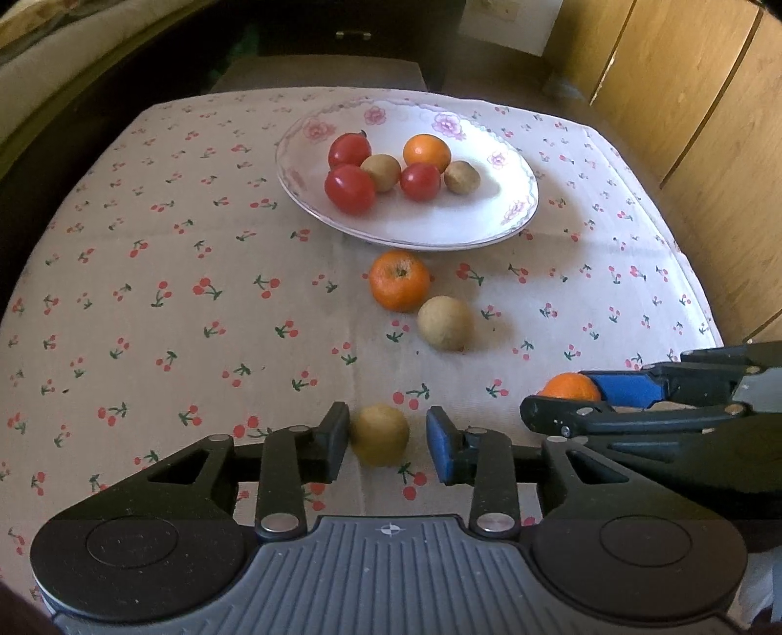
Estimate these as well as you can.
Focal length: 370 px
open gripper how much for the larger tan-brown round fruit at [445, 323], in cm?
3.0 cm.

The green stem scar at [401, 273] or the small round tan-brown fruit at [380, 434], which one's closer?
The small round tan-brown fruit.

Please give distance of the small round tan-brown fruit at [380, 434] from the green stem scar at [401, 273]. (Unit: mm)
88 mm.

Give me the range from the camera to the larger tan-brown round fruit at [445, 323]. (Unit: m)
0.181 m.

